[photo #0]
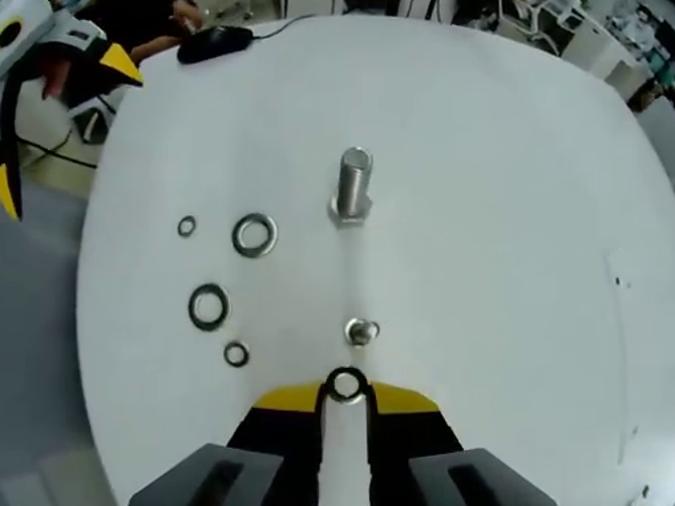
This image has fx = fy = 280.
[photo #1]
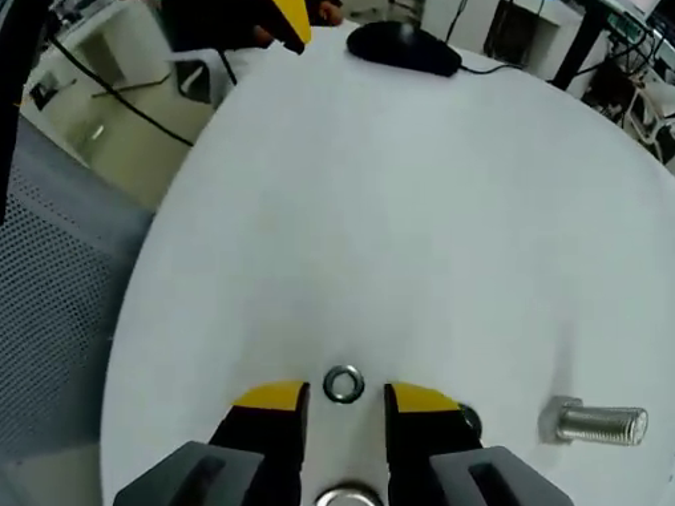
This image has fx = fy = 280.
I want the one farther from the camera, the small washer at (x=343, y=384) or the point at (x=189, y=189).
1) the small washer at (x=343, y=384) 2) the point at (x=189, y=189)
2
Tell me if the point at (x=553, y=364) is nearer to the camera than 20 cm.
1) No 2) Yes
2
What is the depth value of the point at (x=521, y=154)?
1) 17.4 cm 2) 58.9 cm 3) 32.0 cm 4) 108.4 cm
1
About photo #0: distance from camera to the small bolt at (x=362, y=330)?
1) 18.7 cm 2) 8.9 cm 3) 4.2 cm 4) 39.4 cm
1
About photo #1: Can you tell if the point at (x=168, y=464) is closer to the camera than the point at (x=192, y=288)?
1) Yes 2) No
1
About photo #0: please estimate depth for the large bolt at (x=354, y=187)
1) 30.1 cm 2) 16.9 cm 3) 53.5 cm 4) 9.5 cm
2
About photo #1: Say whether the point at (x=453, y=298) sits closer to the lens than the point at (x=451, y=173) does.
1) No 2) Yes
2
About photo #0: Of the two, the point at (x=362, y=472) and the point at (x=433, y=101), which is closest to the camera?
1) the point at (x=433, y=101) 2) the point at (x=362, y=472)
2
